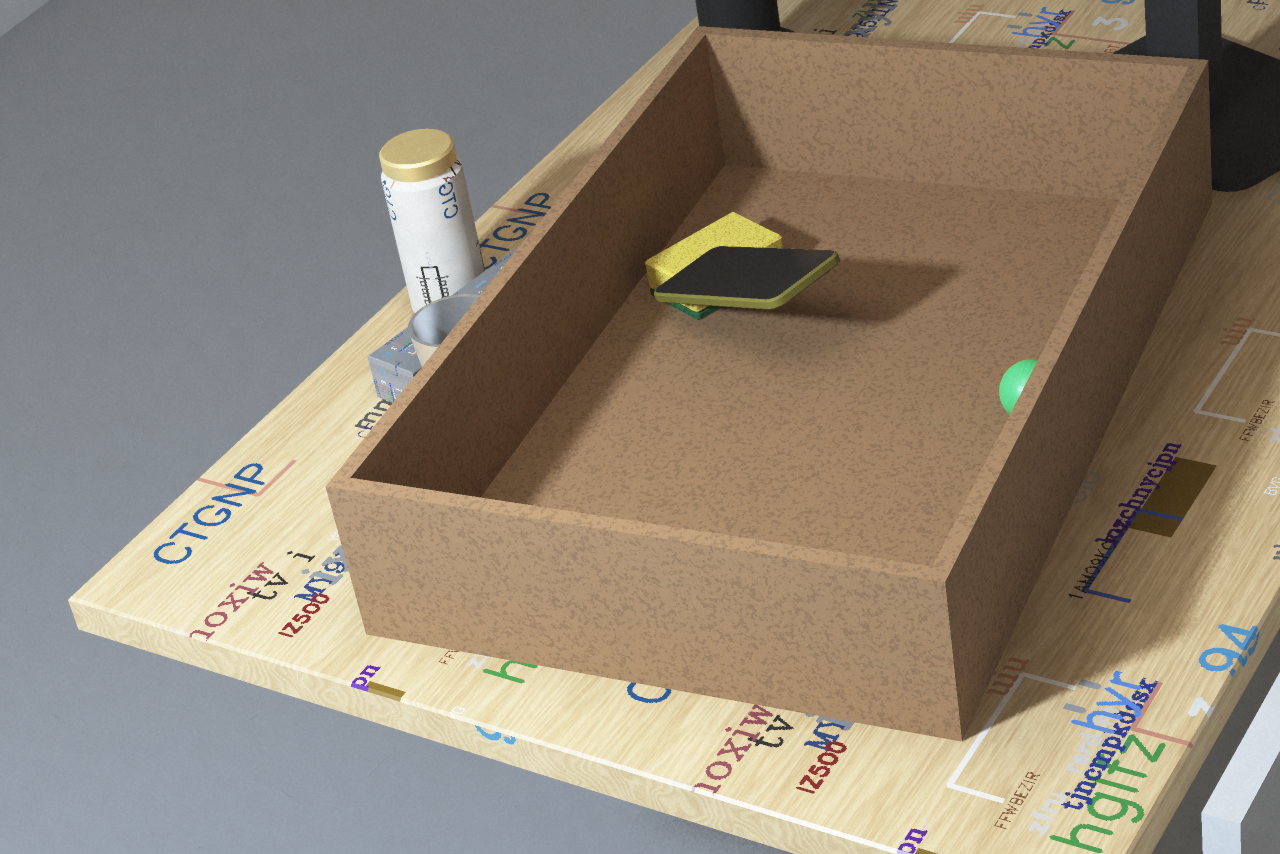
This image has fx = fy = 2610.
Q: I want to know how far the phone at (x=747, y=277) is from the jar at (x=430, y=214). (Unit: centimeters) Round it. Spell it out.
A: twenty-four centimetres
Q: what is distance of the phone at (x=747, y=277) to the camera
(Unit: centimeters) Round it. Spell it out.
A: one hundred eighty-two centimetres
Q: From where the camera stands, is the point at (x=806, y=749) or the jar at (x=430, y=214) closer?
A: the point at (x=806, y=749)
